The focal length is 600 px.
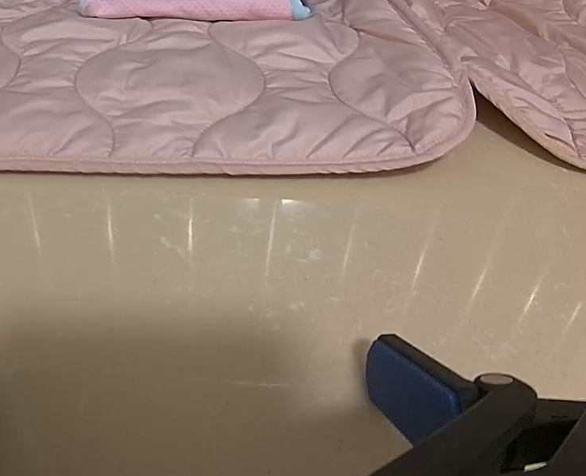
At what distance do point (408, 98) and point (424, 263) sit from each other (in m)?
0.10

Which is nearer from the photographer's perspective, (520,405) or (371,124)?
(520,405)

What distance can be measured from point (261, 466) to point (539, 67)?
295 millimetres

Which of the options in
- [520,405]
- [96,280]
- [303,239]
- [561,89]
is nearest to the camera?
[520,405]

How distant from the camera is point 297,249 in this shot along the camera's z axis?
0.676 feet

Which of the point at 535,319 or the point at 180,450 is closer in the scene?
the point at 180,450

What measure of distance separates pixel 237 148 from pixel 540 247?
12.8 centimetres

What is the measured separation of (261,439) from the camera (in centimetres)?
14.9

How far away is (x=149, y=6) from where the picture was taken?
0.33m

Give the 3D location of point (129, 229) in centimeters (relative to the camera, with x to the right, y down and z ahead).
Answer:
(-5.6, -0.3, 20.2)

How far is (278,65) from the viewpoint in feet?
0.99

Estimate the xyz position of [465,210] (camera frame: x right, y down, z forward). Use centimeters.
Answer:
(7.0, -1.0, 23.5)

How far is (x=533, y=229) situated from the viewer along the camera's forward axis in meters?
0.23

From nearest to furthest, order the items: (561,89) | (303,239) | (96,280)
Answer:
(96,280) < (303,239) < (561,89)

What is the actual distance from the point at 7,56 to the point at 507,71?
0.911ft

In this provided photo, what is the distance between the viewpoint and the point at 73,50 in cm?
29.0

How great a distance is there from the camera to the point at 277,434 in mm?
151

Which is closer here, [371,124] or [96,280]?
[96,280]

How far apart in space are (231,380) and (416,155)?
12.8 cm

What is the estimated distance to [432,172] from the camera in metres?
0.25

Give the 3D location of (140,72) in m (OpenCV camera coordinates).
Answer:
(-0.073, -0.081, 0.276)

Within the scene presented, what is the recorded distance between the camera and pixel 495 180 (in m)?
0.25

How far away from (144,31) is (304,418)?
0.25 meters
